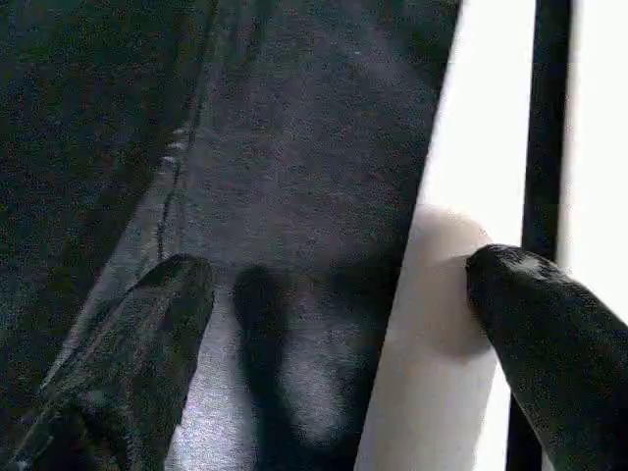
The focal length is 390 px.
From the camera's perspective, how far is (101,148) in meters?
0.160

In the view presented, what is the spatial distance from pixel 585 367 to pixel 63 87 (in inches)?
8.14

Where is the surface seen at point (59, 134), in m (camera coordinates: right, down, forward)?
(-0.106, -0.043, 0.162)

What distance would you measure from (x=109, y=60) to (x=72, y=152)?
0.049 meters

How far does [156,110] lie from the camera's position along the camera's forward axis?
167 mm

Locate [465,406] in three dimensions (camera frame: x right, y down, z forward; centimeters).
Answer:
(3.7, 4.1, 9.4)

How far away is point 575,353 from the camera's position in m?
0.064

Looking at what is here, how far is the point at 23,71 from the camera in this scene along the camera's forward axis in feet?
0.568

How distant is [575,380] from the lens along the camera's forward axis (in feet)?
0.208

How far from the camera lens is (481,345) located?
9.7 cm

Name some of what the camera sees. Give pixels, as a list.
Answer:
- leg (432,335)

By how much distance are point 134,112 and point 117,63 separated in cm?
3.0

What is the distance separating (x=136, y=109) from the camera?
167 millimetres

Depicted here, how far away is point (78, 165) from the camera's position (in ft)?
0.516

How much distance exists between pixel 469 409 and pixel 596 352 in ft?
0.132
